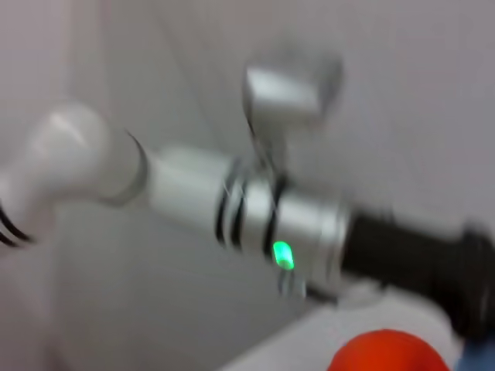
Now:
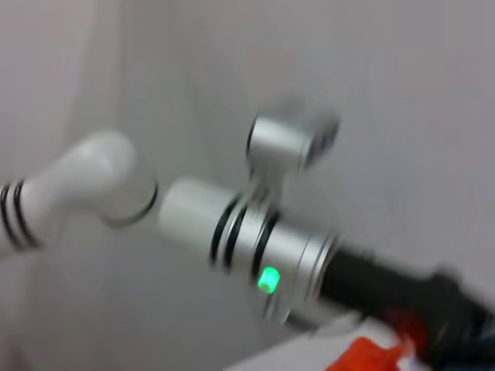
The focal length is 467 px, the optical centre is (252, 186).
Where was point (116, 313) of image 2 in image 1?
[142, 298]
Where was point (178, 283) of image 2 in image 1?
[198, 260]
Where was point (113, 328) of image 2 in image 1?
[141, 314]
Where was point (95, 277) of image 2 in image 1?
[115, 265]
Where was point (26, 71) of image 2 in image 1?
[9, 65]
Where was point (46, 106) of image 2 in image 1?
[36, 98]
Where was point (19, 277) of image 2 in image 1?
[41, 276]
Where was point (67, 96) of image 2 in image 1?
[55, 85]
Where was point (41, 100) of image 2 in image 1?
[29, 94]
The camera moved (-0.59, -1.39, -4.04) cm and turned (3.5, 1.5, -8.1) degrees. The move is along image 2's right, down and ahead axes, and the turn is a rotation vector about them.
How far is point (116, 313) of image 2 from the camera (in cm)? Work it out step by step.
Match in image 1: (142, 298)
Lens distortion: small
With the camera's turn undone = (142, 298) rotated by (-3.5, -1.5, 8.1) degrees = (110, 311)
Parallax in x = 110 − 116 = -6 px, too small to triangulate
Depth by eye ≈ 134.5 cm
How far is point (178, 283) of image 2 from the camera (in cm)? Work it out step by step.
Match in image 1: (198, 260)
Lens distortion: small
With the camera's turn undone = (198, 260) rotated by (-3.5, -1.5, 8.1) degrees = (173, 280)
Parallax in x = 173 − 178 = -5 px, too small to triangulate
Depth by eye ≈ 127.9 cm
